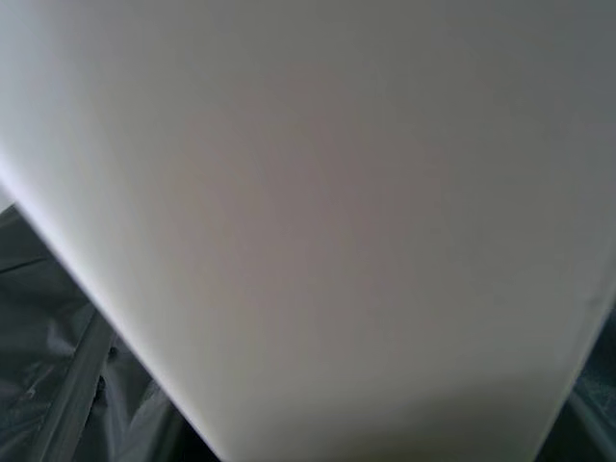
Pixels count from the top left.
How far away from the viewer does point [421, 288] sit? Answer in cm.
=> Around 5.2 centimetres.
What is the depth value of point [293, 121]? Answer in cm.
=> Around 4.4 centimetres.
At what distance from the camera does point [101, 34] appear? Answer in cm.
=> Around 4.0 centimetres.
